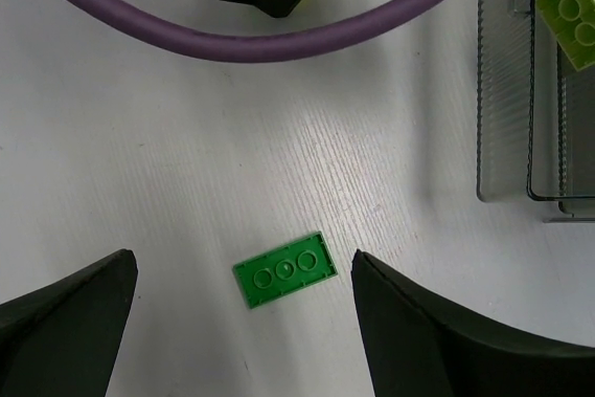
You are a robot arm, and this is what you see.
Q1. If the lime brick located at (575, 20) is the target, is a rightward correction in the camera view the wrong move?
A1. no

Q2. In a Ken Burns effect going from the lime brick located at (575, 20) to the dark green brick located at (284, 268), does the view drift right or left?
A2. left

